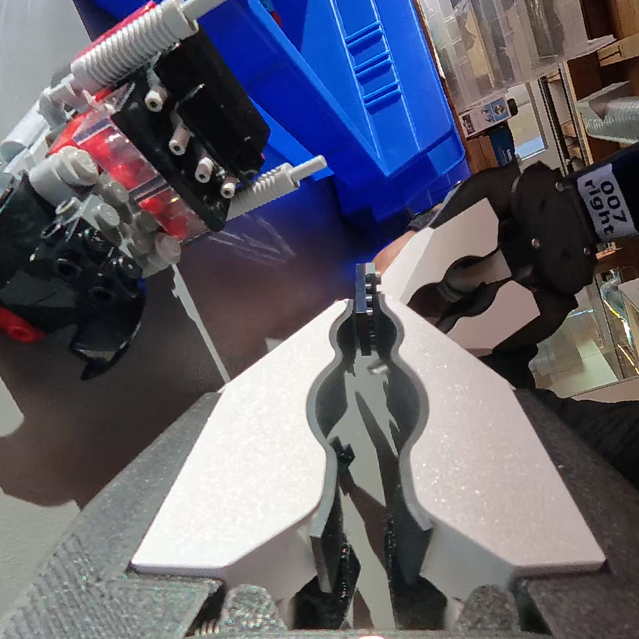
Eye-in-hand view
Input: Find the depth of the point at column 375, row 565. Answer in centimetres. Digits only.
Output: 22.4
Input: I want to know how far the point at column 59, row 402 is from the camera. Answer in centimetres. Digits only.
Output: 11.7
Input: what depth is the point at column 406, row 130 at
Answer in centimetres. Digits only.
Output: 32.3
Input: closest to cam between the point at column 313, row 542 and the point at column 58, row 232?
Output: point at column 313, row 542
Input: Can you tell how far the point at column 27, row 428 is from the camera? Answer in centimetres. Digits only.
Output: 10.8
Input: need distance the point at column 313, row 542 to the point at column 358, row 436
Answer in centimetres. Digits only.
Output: 19.8
